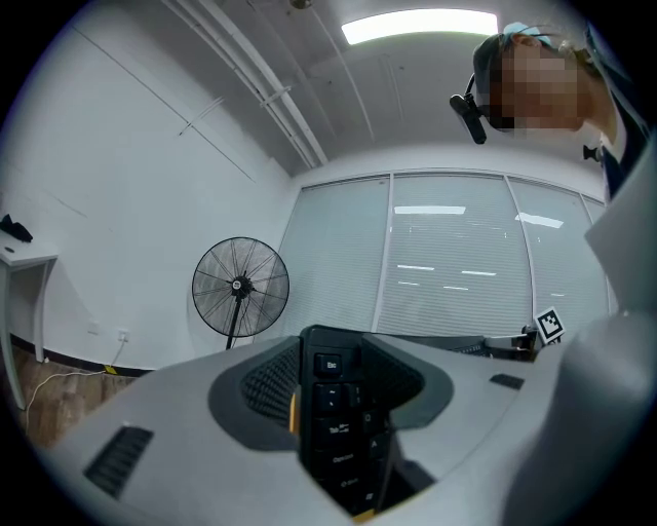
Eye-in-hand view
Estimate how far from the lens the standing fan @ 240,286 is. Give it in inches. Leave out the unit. 41.1
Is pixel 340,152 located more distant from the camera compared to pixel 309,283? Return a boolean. True
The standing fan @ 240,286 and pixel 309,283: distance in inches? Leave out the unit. 21.1
